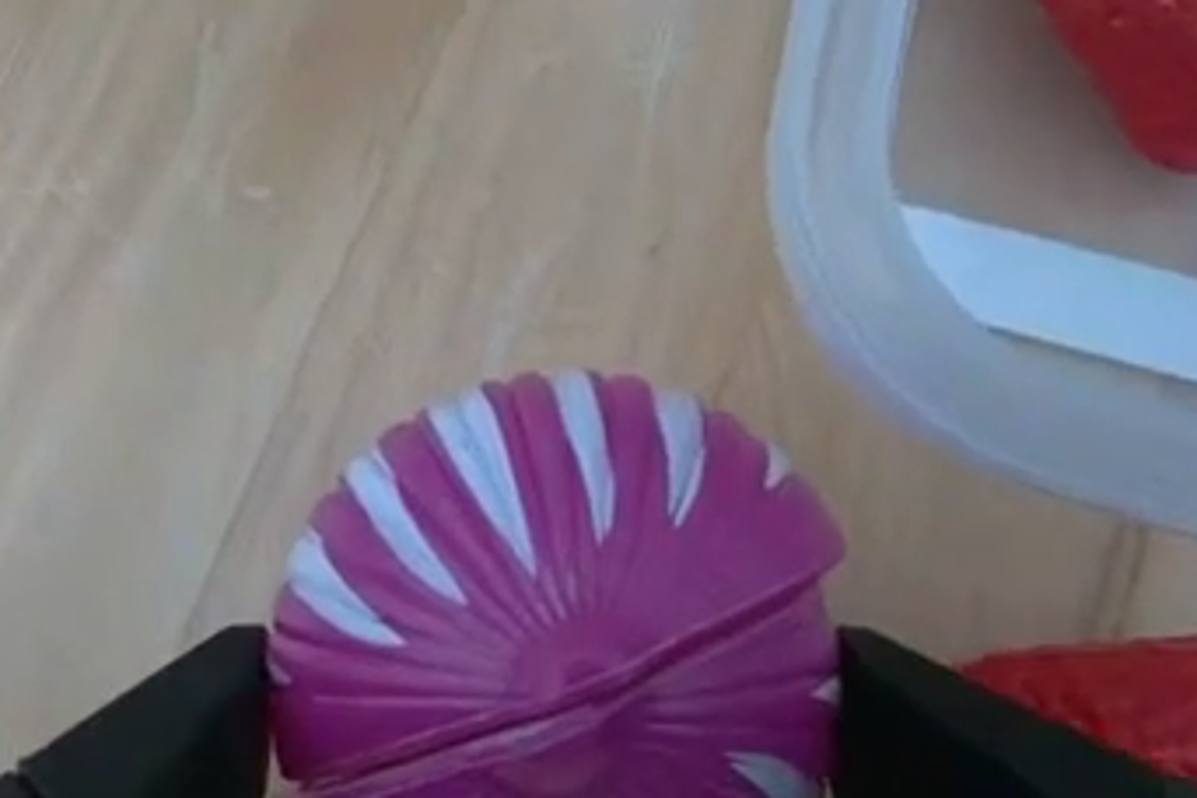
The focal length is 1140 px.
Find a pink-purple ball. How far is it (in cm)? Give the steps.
Position in the image: (551, 684)
Edges: (270, 677), (833, 693)
Apparent size = √((833 − 270)² + (693 − 677)²) = 563 px
True size ≈ 4.8 cm
Distance = focal length × true size ÷ apparent size = 1140 × 4.8 ÷ 563 = 9.7 cm
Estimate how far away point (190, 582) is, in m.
0.129
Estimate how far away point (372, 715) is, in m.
0.091
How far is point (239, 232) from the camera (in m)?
0.136
